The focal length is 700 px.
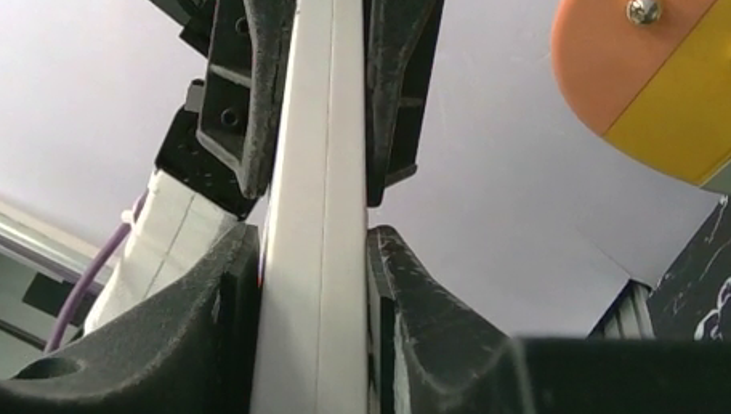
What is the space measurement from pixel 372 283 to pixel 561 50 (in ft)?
1.30

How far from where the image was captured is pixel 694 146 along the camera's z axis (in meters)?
0.49

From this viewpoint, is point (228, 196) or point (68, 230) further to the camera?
point (68, 230)

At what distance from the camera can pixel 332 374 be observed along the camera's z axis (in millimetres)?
110

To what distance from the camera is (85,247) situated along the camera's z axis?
87.5cm

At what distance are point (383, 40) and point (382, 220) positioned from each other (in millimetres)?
608

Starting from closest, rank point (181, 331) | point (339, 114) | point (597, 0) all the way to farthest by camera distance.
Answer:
point (181, 331) < point (339, 114) < point (597, 0)

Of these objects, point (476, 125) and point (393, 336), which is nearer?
point (393, 336)

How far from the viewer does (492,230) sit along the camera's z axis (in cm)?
76.5

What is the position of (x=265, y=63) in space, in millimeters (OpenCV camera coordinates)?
(-26, -37, 177)

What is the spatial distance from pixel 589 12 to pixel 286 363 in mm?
397

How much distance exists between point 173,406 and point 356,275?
2.10 inches

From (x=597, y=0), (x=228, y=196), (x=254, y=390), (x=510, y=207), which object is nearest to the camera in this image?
(x=254, y=390)

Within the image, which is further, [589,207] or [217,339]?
[589,207]

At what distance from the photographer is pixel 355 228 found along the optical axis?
0.13 meters

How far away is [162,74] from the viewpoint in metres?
0.76

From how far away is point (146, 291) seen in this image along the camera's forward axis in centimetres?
40.2

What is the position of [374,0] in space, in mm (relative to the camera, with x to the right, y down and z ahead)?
(2, -58, 192)

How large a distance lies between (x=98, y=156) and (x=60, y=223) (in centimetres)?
12.4

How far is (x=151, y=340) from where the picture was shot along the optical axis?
0.275 feet

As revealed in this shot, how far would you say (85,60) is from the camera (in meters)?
0.77

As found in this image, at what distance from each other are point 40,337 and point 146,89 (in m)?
2.91

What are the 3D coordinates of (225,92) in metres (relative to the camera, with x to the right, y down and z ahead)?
(-0.044, -0.036, 0.215)
